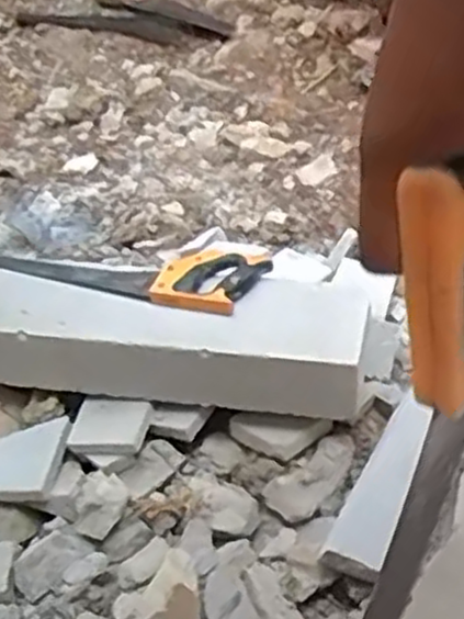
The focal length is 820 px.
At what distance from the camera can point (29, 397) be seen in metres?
1.181

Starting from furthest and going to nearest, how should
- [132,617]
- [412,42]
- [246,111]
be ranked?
[246,111] > [132,617] > [412,42]

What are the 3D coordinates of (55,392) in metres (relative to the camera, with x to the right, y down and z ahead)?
(-0.248, 0.119, 1.173)

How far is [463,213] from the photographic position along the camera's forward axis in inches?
10.70

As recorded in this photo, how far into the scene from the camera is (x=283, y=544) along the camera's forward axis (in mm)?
1035

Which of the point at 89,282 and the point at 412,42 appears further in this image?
the point at 89,282

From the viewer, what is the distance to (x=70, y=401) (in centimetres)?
117.0

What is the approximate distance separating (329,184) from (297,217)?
0.119 meters

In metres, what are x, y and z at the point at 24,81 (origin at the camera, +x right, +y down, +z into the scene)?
(-0.491, -0.539, 2.017)

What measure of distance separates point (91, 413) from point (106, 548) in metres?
0.188

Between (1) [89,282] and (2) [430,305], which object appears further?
(1) [89,282]

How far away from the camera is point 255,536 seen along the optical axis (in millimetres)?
1042

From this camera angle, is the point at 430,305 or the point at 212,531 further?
the point at 212,531

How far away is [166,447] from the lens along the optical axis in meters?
1.131

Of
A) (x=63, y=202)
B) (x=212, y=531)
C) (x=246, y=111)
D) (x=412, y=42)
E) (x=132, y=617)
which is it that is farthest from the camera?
(x=246, y=111)

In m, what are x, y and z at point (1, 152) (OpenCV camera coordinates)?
(-0.482, -0.329, 1.779)

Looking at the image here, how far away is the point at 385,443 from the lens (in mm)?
1034

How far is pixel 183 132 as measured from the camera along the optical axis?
179.0cm

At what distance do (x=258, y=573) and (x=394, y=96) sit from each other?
0.823 m

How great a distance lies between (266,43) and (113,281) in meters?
1.103

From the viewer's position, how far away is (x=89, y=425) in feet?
3.673

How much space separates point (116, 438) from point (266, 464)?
202mm
